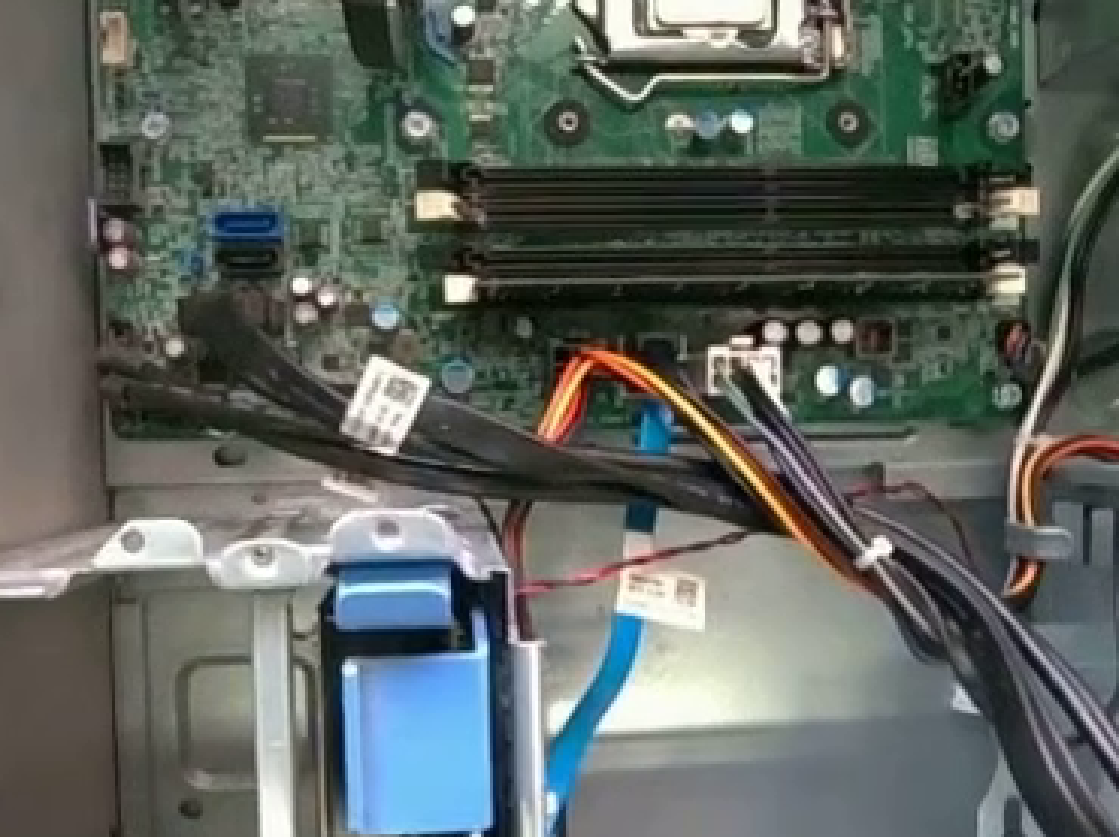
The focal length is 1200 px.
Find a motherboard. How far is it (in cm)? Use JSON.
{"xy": [506, 55], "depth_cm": 31.0}
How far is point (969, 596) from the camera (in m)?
0.260
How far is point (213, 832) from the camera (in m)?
0.324
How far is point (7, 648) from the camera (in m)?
0.239
